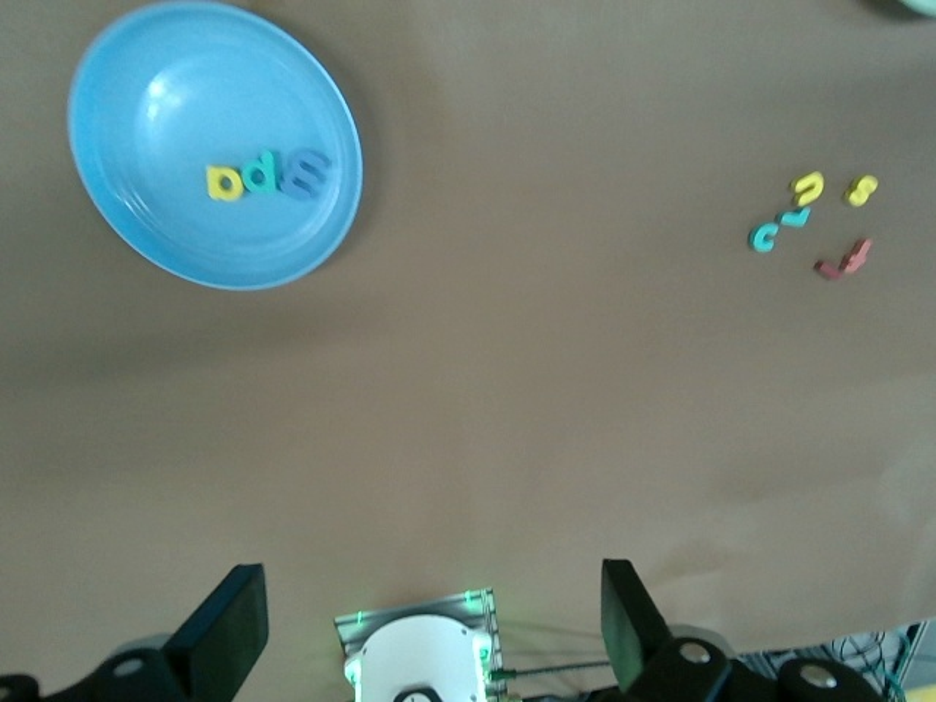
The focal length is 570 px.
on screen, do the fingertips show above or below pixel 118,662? above
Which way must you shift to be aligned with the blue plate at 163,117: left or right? left
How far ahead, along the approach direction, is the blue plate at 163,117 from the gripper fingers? 10.3 inches
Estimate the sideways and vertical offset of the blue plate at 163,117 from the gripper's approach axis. 8.5 inches to the left, then 8.4 inches up
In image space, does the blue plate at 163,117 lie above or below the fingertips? above
